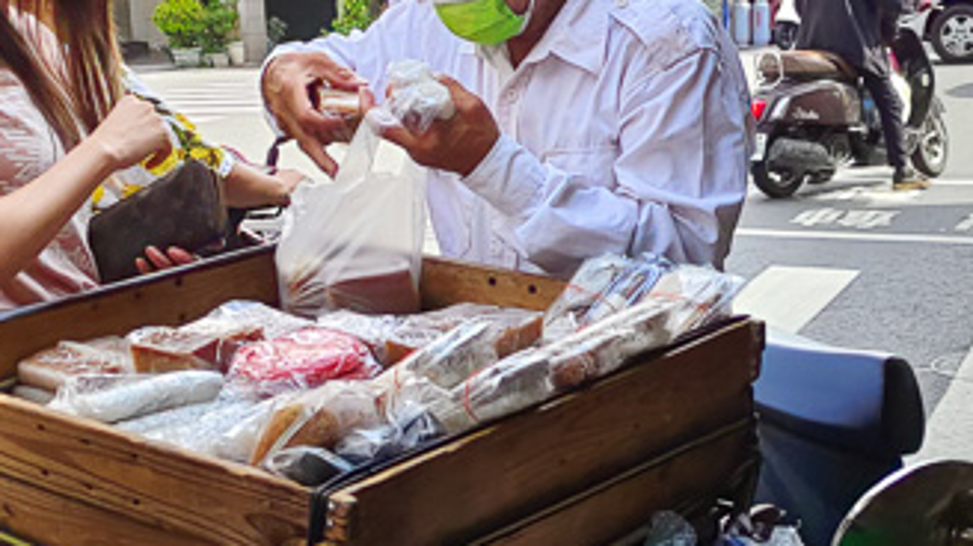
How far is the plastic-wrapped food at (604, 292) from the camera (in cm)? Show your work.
Edges: (544, 313), (663, 262)
Real span ~ 15.4 cm
Span in pixels = sqrt((663 - 544)**2 + (313 - 262)**2) = 129 px
Focal length ~ 1620 px
Depth = focal length * real span / span in pixels = 1620 * 15.4 / 129 = 193.4 cm
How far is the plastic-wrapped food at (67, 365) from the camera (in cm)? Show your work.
Edges: (16, 379), (128, 348)
Real span ~ 12.6 cm
Span in pixels = sqrt((128 - 16)**2 + (379 - 348)**2) = 116 px
Depth = focal length * real span / span in pixels = 1620 * 12.6 / 116 = 176.0 cm
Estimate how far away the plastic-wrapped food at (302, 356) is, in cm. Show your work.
Edges: (227, 377), (370, 348)
Real span ~ 15.7 cm
Span in pixels = sqrt((370 - 227)**2 + (377 - 348)**2) = 146 px
Depth = focal length * real span / span in pixels = 1620 * 15.7 / 146 = 174.2 cm
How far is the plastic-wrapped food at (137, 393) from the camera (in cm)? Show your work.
Edges: (50, 403), (221, 391)
Real span ~ 17.0 cm
Span in pixels = sqrt((221 - 50)**2 + (403 - 391)**2) = 171 px
Depth = focal length * real span / span in pixels = 1620 * 17.0 / 171 = 161.1 cm
